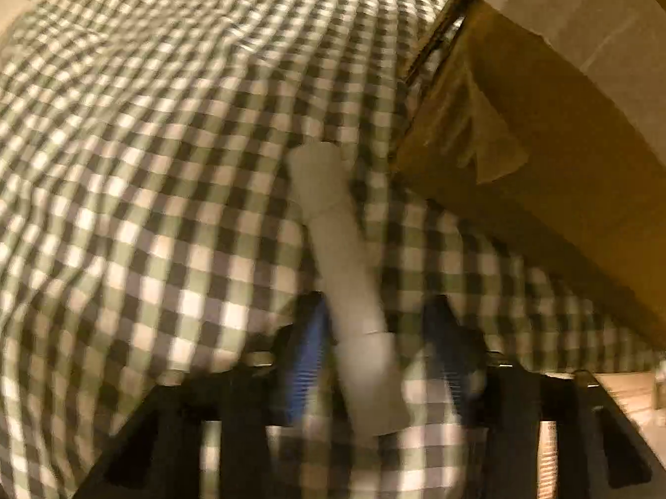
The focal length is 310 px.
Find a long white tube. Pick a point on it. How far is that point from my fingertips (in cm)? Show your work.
Where the fingertips would meet: pixel (376, 304), depth ≈ 13.1 cm
Long white tube: pixel (368, 370), depth ≈ 9.4 cm
Ahead = object depth − fingertip depth = 9.4 − 13.1 = -3.7 cm
Right of the fingertips ≈ -0.3 cm
Down from the fingertips ≈ 1.4 cm
Total distance = √(ahead² + right² + down²) = √((-3.7)² + (-0.3)² + 1.4²) = 4.0 cm
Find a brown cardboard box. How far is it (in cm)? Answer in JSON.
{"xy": [622, 154], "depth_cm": 6.3}
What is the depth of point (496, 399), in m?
0.065
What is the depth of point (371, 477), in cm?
8.3
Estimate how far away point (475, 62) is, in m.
0.072
